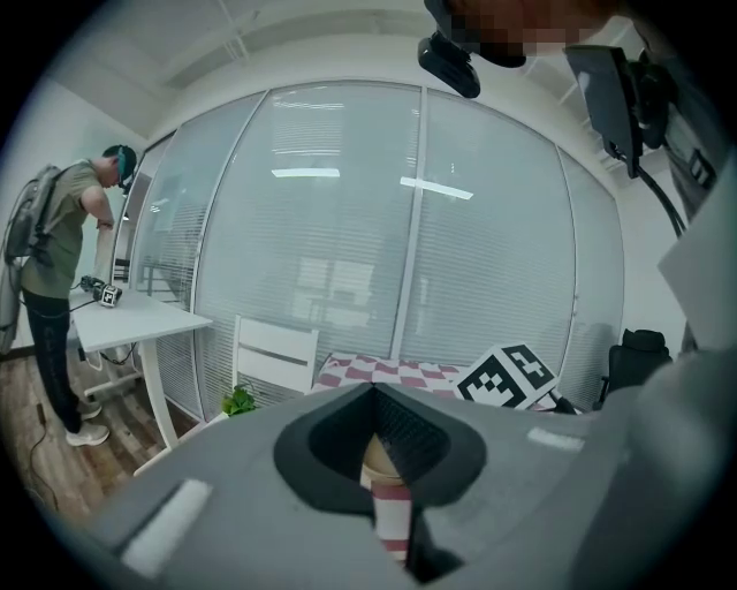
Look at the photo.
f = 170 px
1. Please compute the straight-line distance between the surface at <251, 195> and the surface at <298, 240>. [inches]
14.7
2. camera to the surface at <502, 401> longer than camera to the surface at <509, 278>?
No.
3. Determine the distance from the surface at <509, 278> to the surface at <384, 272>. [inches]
23.3
